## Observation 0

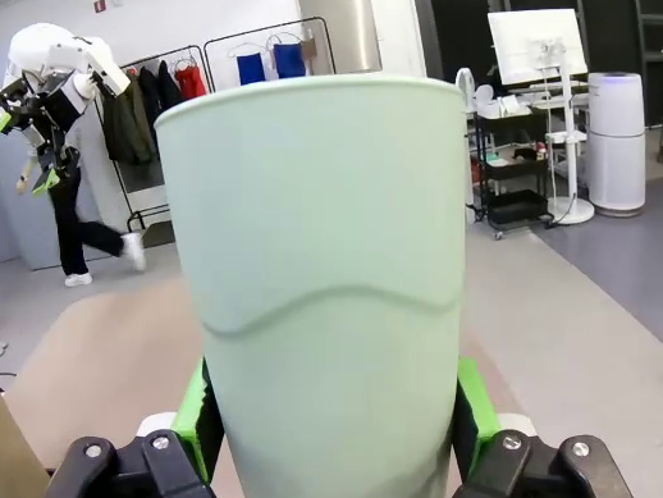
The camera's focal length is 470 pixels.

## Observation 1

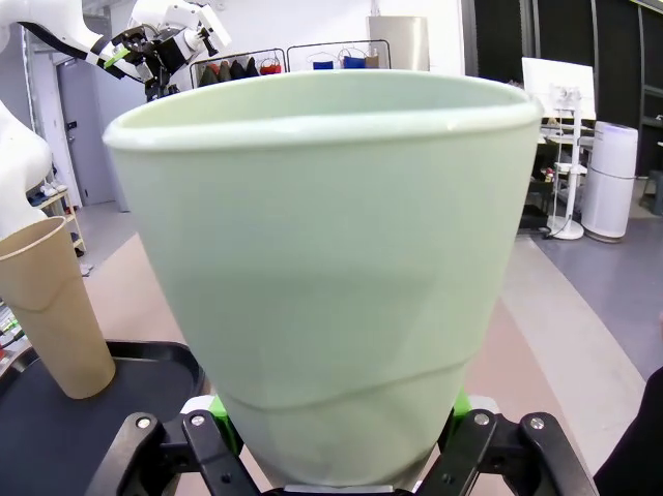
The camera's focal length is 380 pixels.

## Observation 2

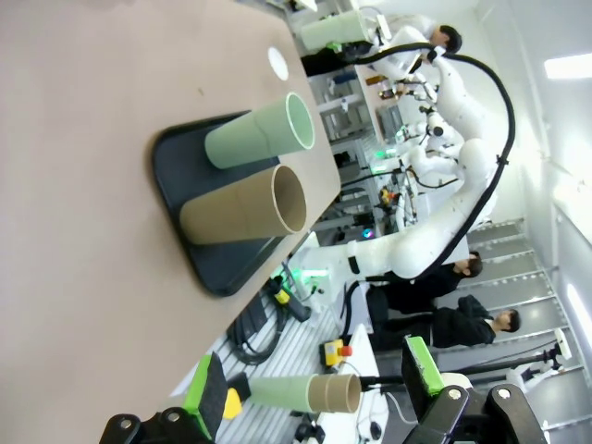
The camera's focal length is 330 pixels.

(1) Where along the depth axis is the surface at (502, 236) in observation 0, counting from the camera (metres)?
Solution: about 2.60 metres
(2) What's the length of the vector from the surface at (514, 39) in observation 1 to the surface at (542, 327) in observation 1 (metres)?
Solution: about 3.06 metres
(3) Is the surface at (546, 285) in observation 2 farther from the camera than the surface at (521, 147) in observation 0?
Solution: yep
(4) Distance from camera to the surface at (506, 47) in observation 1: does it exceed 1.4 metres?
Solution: yep
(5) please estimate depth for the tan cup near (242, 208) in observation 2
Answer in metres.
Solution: about 0.37 metres
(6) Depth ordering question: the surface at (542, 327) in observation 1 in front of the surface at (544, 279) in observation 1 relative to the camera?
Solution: yep
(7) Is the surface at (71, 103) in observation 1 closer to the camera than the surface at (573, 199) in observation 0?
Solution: nope
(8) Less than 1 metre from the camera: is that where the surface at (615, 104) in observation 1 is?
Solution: nope
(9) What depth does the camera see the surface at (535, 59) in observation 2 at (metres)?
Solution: about 2.66 metres
